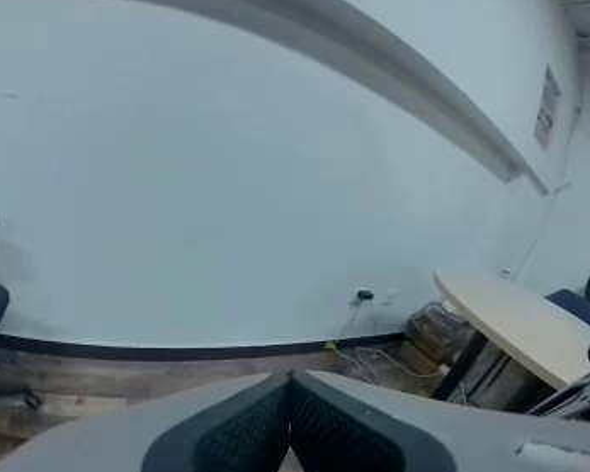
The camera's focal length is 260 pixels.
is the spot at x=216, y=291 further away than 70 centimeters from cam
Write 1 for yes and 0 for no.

1

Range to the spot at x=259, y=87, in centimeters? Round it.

about 78 centimeters

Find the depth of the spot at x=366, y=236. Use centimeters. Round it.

about 121 centimeters

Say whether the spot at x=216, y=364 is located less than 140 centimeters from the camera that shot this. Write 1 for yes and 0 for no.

1

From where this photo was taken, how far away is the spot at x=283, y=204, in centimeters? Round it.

about 98 centimeters

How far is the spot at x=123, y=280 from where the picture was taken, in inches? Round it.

about 33 inches

